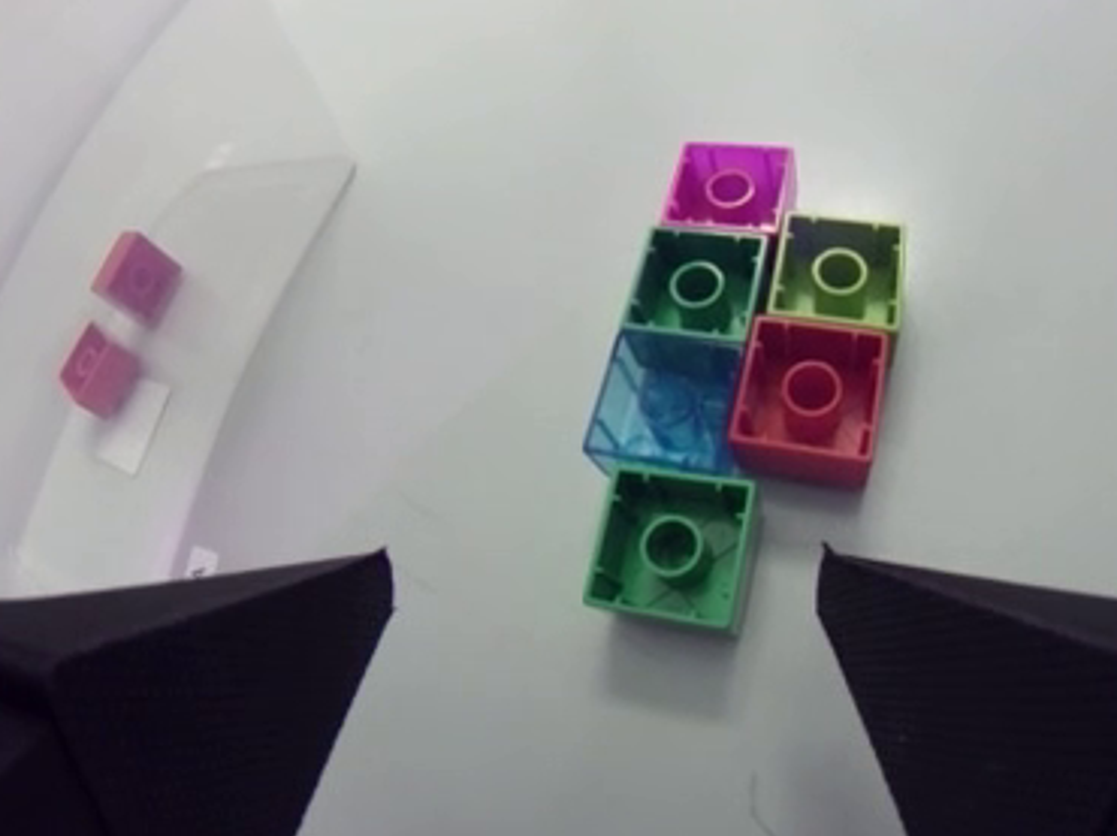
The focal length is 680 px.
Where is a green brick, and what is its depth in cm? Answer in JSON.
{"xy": [668, 577], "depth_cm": 13.6}
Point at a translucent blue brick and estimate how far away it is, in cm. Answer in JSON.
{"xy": [662, 411], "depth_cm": 16.2}
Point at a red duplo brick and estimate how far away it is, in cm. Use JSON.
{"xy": [801, 433], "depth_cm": 14.8}
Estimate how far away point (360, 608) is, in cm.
9.1
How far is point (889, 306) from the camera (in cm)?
15.2
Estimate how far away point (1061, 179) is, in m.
0.172
